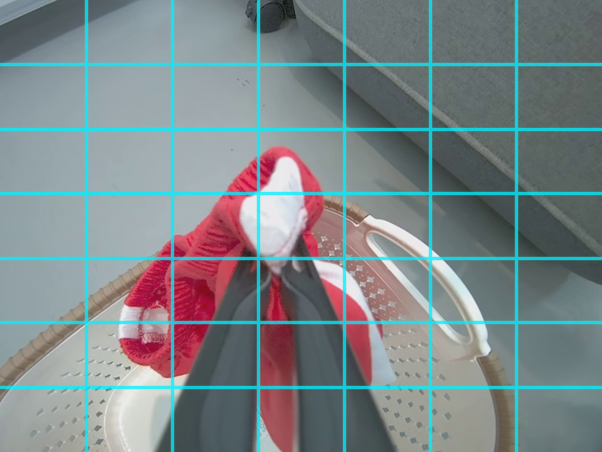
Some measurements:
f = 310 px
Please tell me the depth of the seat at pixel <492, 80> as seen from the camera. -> Depth: 27.8 cm.
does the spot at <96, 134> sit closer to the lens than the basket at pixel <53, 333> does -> no
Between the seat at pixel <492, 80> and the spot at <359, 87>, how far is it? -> Around 16.6 cm, point to point.
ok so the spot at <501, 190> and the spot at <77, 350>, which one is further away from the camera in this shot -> The spot at <501, 190> sits farther back.
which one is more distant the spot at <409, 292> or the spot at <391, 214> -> The spot at <391, 214> lies farther out.
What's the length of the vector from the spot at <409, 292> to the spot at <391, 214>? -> Somewhere around 19.5 cm.
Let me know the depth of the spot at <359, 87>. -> About 40.6 cm from the camera.
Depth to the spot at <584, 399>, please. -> I'd say 37.8 cm.
